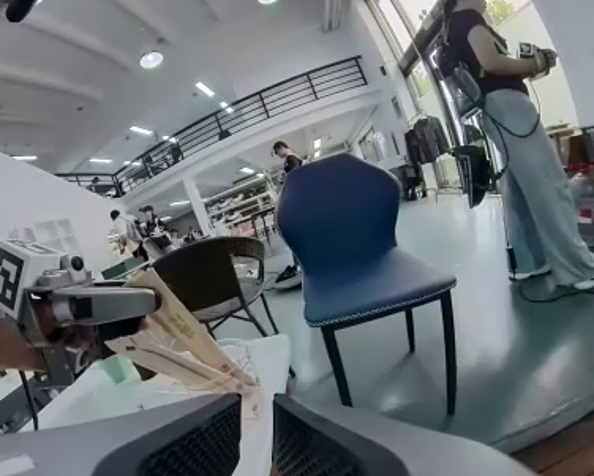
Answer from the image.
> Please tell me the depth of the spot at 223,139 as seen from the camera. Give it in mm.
5815 mm.
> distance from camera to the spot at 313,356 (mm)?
1052 mm.
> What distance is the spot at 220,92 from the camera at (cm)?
588 cm.
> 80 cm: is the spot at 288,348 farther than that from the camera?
Nope.
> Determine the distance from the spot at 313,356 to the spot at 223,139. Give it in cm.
598 cm.
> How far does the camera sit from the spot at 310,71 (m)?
5.41 m.
